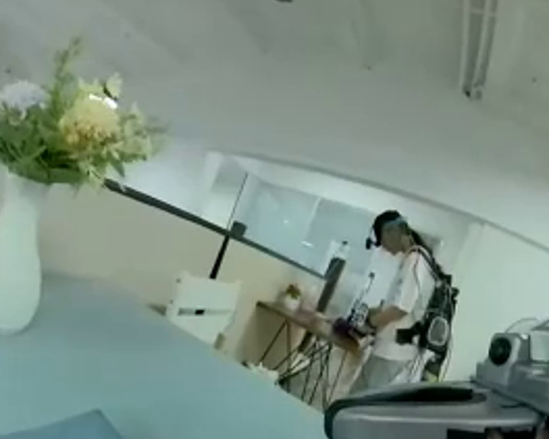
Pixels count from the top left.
Q: Out of the spot at 142,36 and the spot at 315,381, which one is the farther away?
A: Looking at the spot at 142,36 and the spot at 315,381, the one further back is the spot at 142,36.
Q: How far off is the spot at 435,78 from whoever took this picture? Answer in meters. No need to be exact.
A: From the viewpoint of this photo, the spot at 435,78 is 3.6 meters away.
Q: Find the depth of the spot at 213,121. Answer in meters. No need to be exact.
A: Looking through the camera, the spot at 213,121 is about 4.4 meters away.
Q: What's the depth of the spot at 331,219 in this frame? Answer in meters. No need to be exact.
A: The camera sees the spot at 331,219 at a depth of 4.8 meters.
Q: depth of the spot at 408,184
Answer in meters. No need to be exact.
A: The depth of the spot at 408,184 is 3.4 meters.
Q: Determine the distance from the spot at 408,184 to the spot at 331,219. Answer in meters. No need to be exact.
A: The spot at 408,184 and the spot at 331,219 are 1.5 meters apart.
Q: Determine whether the spot at 333,415 is positioned at a distance of less than 0.1 meters from the camera.
A: No
